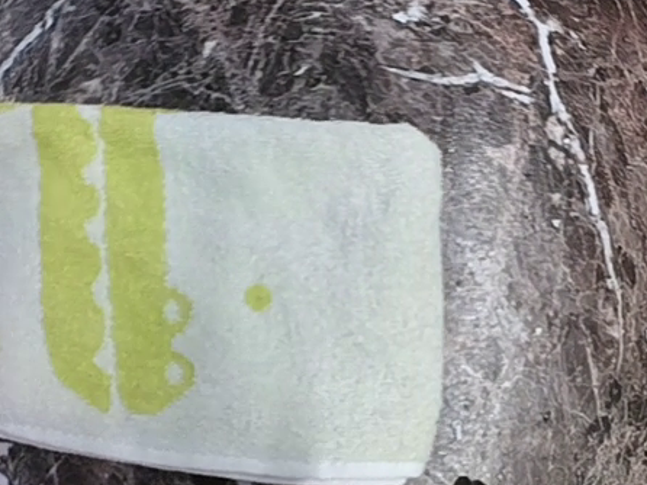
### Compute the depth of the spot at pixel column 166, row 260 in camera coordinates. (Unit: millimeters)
157 millimeters

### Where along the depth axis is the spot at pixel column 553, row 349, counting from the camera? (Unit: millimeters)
185 millimeters

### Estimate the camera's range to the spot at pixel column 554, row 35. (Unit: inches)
8.9 inches

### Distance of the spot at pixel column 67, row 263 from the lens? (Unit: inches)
6.0 inches

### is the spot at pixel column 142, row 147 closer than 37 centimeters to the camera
yes

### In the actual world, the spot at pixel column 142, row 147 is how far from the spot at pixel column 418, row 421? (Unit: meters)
0.130 meters

